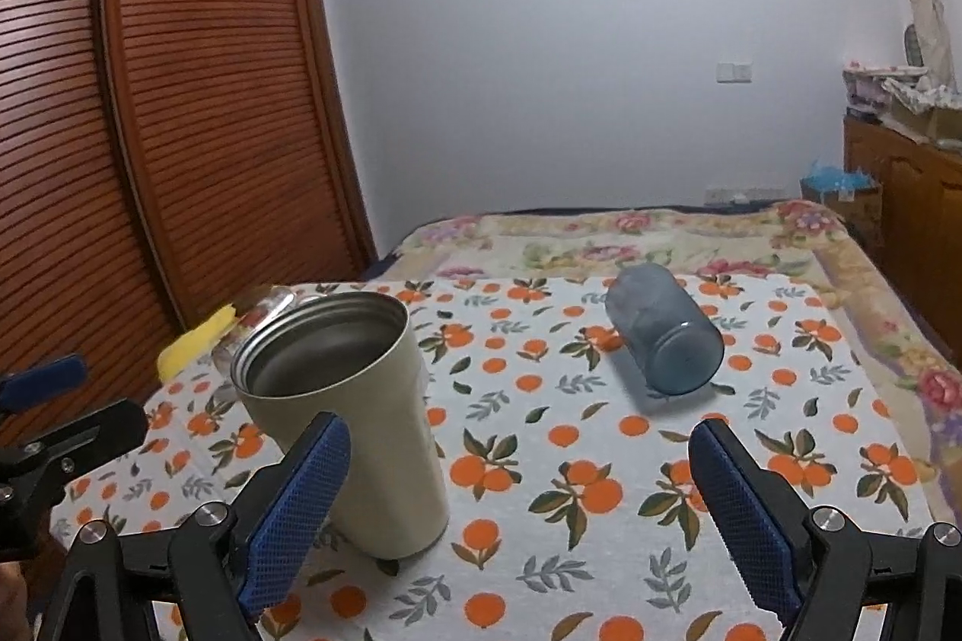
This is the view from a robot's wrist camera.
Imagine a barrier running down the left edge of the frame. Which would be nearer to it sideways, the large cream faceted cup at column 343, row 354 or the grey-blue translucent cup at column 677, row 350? the large cream faceted cup
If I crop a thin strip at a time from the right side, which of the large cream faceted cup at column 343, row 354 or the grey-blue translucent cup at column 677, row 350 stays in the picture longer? the large cream faceted cup
